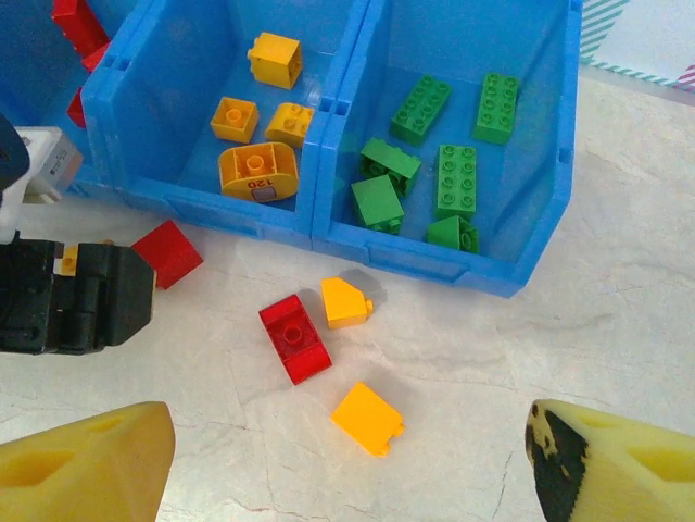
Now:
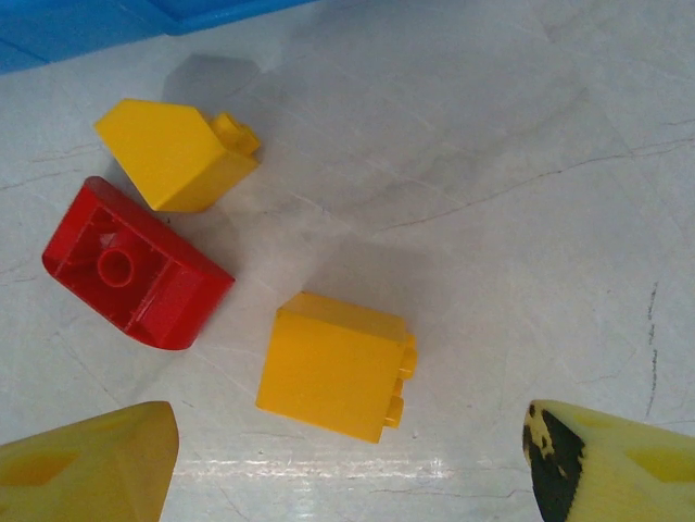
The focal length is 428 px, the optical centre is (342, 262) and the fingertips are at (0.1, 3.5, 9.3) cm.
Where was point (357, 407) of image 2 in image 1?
[373, 436]
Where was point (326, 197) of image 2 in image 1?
[386, 349]
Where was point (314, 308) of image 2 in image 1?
[369, 388]
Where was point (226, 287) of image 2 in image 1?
[328, 366]
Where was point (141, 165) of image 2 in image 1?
[332, 301]
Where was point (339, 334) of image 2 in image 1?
[379, 401]
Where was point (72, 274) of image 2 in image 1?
[272, 327]
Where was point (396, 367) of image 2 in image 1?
[397, 425]
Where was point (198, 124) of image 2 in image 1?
[360, 298]
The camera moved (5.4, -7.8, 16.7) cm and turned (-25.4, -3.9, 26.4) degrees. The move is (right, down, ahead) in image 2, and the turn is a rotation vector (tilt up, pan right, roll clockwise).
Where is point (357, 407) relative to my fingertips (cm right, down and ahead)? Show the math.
Same point in image 1: (373, 436)
Lens distortion: small
With the camera's turn undone = (373, 436) rotated by (25.4, 3.9, -26.4) degrees = (427, 208)
Disparity in y = 208 − 407 = -199 px
Pixels from centre = 208 − 262 = -54 px
Depth = (focal length × move down − pixels from centre × move ahead) / disparity = (428 × (-7.8) − (-54) × 16.7) / (-199) = (-3338.4 − (-901.8)) / (-199) = -2436.6 / (-199) = 12.2 cm
Right of the camera = (x − centre x) × depth / focal length = (357 − 342) × 12.2 / 428 = 0.4 cm
Down from the camera = (y − centre y) × depth / focal length = (407 − 262) × 12.2 / 428 = 4.1 cm
Offset = (right, down, depth) − fingertips = (0.4, 4.1, 12.2) − (0.1, 3.5, 9.3) = (0.3, 0.6, 2.9) cm
Between the fingers? no
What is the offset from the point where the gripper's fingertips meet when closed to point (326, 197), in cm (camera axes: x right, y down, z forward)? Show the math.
Same point in image 1: (386, 349)
Lens distortion: small
With the camera's turn undone = (386, 349) rotated by (25.4, 3.9, -26.4) degrees = (407, 126)
Disparity in x = 407 − 326 = 81 px
Pixels from centre = 407 − 342 = 65 px
Depth = (focal length × move right − pixels from centre × move ahead) / disparity = (428 × 5.4 − 65 × 16.7) / 81 = (2311.2 − 1085.5) / 81 = 1225.7 / 81 = 15.1 cm
Right of the camera = (x − centre x) × depth / focal length = (326 − 342) × 15.1 / 428 = -0.6 cm
Down from the camera = (y − centre y) × depth / focal length = (197 − 262) × 15.1 / 428 = -2.3 cm
Offset = (right, down, depth) − fingertips = (-0.6, -2.3, 15.1) − (0.1, 3.5, 9.3) = (-0.7, -5.8, 5.8) cm
Between the fingers? no
